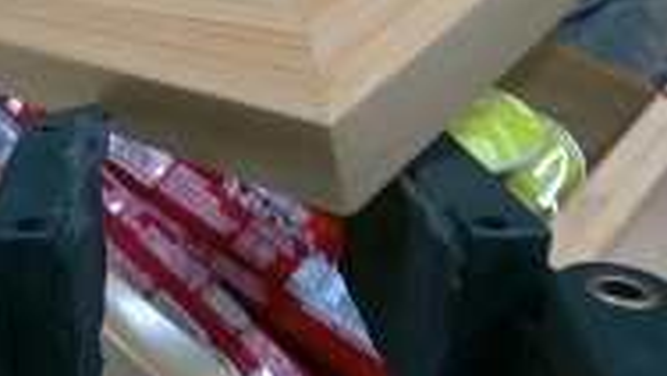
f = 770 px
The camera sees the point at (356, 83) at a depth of 9.4 centimetres.
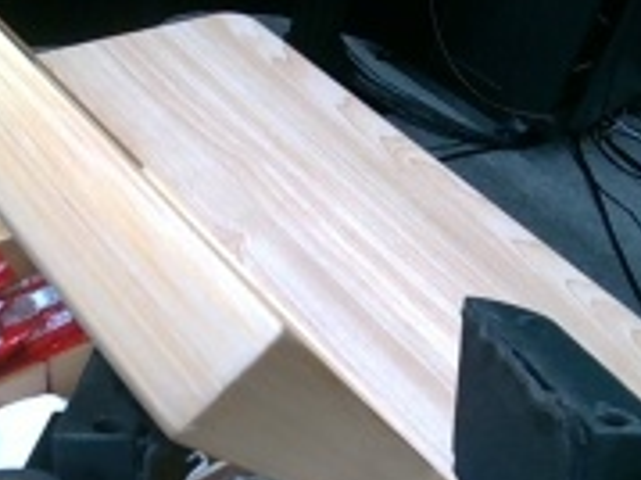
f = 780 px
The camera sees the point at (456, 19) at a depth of 166.9 centimetres.
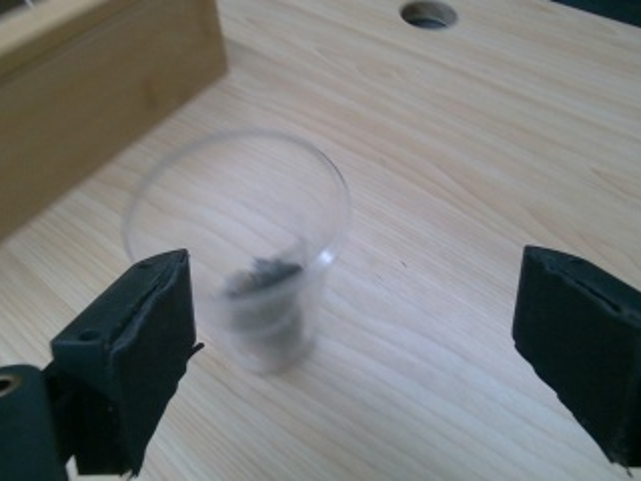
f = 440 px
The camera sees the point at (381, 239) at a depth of 24.4 centimetres.
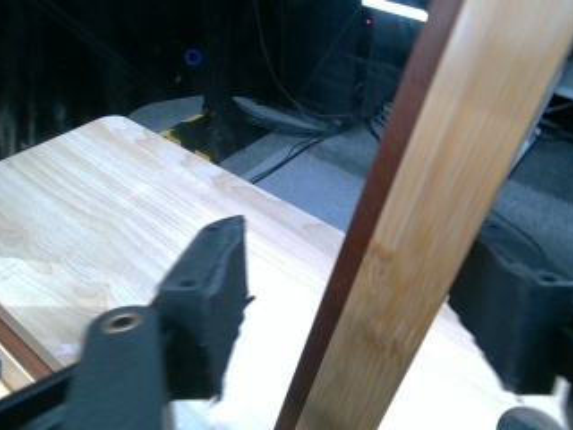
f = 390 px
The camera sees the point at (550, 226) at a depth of 126.9 centimetres.
